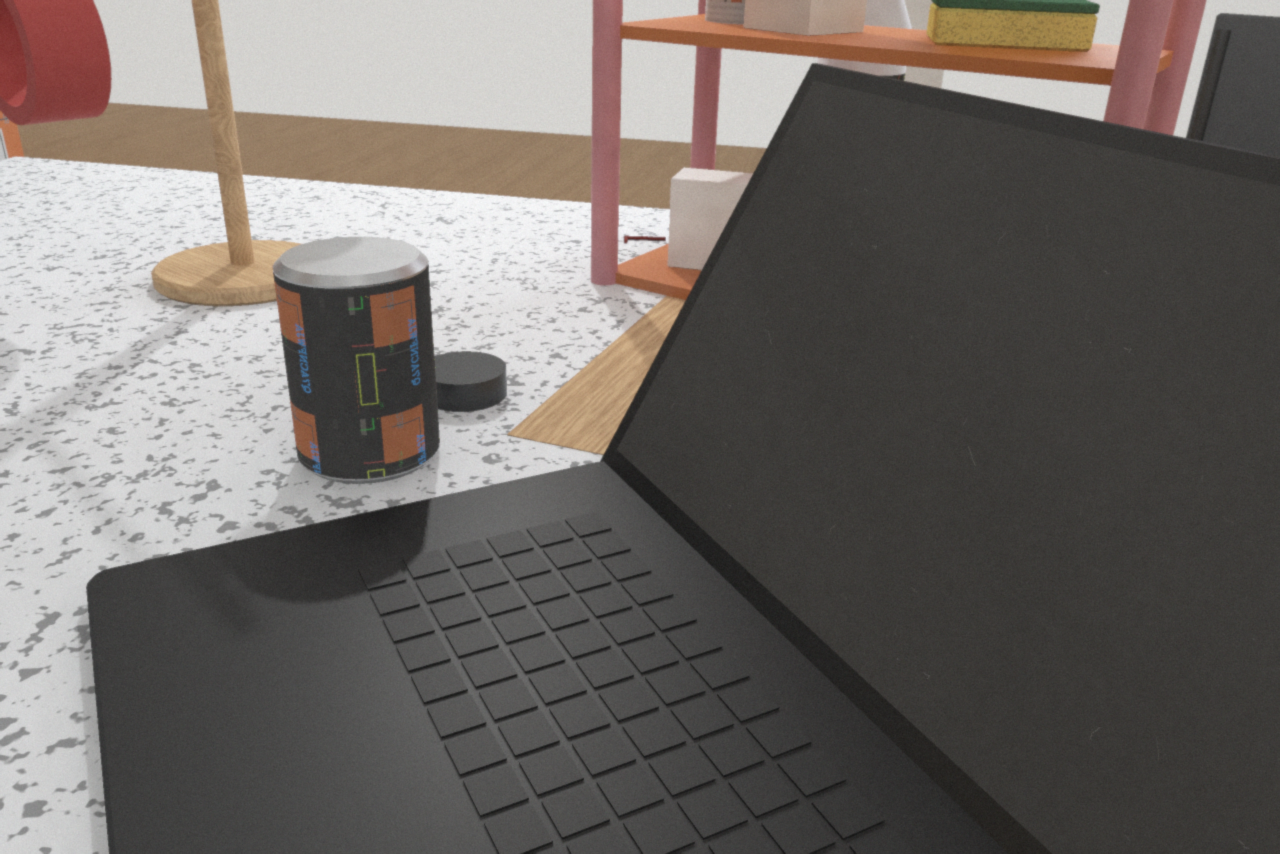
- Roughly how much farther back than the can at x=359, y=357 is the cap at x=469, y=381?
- 4.3 inches
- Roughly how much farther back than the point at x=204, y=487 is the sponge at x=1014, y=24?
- 5.5 inches
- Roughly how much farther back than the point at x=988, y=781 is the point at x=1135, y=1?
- 9.2 inches
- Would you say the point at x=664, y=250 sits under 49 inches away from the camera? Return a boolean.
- true
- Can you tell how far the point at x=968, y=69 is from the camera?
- 24.6 inches
